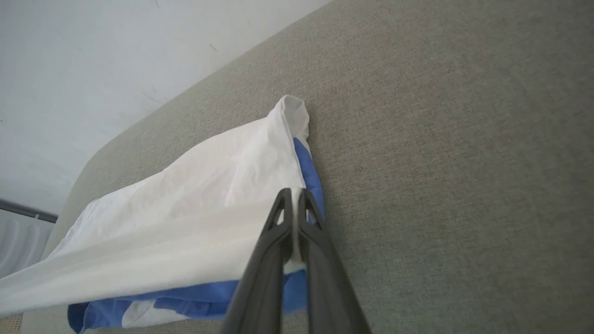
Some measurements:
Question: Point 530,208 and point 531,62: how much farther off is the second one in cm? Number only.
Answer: 3.2

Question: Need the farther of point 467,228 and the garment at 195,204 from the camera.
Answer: garment at 195,204

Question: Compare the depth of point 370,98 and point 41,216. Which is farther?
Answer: point 41,216

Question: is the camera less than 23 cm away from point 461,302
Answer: yes

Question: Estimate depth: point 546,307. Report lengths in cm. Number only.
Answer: 10.2

